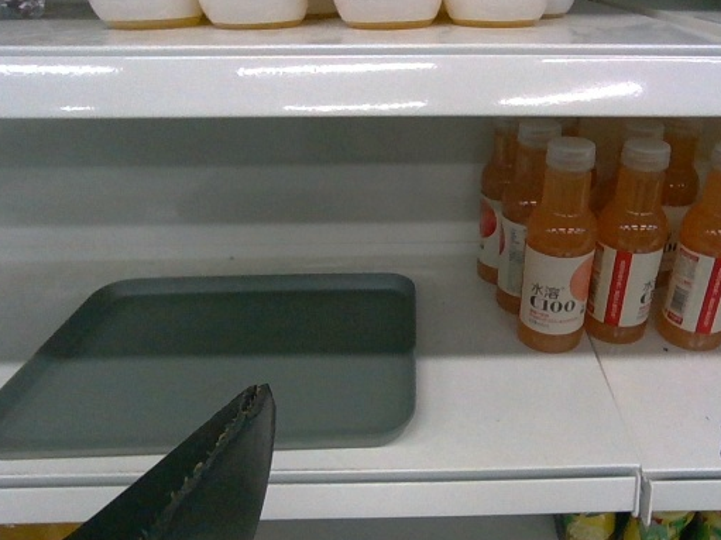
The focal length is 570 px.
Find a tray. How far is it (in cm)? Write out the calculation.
Position in the image: (354, 389)
Edge pixels: (20, 370), (414, 357)
Apparent span = √((414 - 20)² + (370 - 357)²) = 394 px
Actual span ≈ 36.0 cm
Distance from the camera = focal length × actual span / apparent span = 570 × 36.0 / 394 = 52.1 cm
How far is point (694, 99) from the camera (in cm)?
29.4
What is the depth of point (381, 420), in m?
0.455
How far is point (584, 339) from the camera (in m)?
0.564
